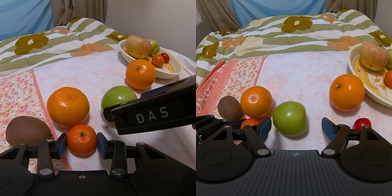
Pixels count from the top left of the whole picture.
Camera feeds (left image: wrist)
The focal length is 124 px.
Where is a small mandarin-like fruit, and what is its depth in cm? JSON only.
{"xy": [158, 59], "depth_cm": 26.8}
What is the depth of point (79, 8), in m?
0.947
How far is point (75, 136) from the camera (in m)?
0.134
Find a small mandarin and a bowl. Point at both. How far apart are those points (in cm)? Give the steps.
Small mandarin: at (82, 139), depth ≈ 13.2 cm
Bowl: at (169, 73), depth ≈ 21.7 cm
Offset in the image plane ≈ 22.1 cm
Depth offset = 21.7 − 13.2 = 8.5 cm
Distance = √(offset in the image plane² + depth offset²) = √(22.1² + 8.5²) = 23.7 cm
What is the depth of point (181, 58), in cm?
33.1
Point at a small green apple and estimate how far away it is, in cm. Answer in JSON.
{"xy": [154, 46], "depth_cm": 29.4}
